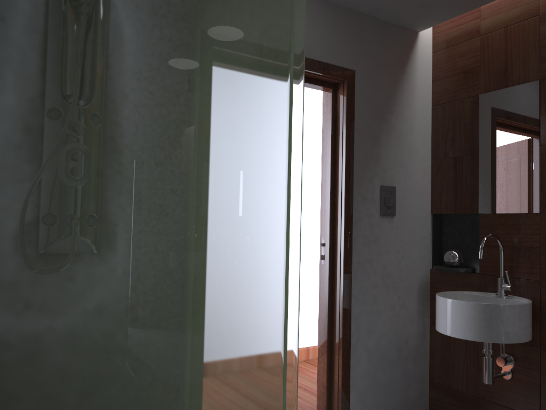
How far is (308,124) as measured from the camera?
14.1 feet

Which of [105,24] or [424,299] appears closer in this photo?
[105,24]

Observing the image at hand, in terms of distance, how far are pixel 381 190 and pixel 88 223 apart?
5.93ft

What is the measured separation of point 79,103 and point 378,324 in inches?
77.7

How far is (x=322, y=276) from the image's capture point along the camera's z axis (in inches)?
97.3

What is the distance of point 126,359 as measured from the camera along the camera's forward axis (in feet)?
3.47

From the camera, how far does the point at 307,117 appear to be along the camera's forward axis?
428 centimetres

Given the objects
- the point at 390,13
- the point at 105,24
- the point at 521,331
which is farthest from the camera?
the point at 390,13

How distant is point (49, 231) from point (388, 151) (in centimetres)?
198

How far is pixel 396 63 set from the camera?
2.64 metres

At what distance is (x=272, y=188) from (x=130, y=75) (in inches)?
18.0

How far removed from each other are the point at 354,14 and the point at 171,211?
1812mm

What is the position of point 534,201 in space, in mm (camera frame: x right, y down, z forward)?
(1245, -17, 2255)

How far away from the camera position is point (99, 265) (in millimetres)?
1032

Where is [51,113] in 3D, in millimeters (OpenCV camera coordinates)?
(-463, -191, 987)

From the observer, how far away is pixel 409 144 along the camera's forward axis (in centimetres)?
268

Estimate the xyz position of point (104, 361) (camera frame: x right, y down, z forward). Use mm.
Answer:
(-367, 341, 1033)

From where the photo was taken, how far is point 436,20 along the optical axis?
8.49 feet

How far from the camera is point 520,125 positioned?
91.6 inches

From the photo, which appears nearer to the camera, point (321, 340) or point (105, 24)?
point (105, 24)

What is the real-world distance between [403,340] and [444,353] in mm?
248

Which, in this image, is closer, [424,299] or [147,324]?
[147,324]

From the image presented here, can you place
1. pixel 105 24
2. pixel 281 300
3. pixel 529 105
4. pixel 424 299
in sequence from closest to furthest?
pixel 105 24, pixel 281 300, pixel 529 105, pixel 424 299
